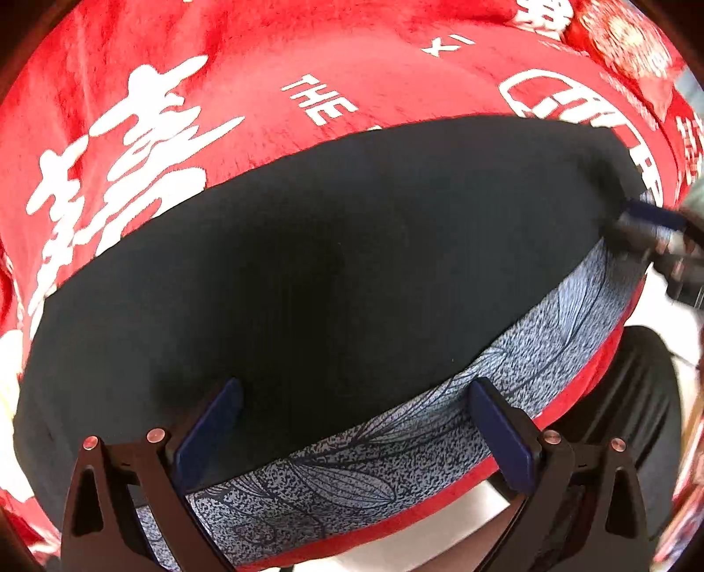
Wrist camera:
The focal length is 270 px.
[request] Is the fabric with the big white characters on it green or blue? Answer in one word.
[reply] Red
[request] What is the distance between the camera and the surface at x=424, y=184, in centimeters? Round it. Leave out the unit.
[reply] 13
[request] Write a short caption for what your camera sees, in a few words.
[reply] Gripper over black and leaf-patterned cloth
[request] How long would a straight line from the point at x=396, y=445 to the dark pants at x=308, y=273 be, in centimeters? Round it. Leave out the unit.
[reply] 8
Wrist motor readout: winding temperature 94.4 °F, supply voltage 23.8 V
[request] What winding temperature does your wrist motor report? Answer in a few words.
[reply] 94.4 °F
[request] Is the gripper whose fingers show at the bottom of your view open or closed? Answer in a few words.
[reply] Open, fingers spread apart
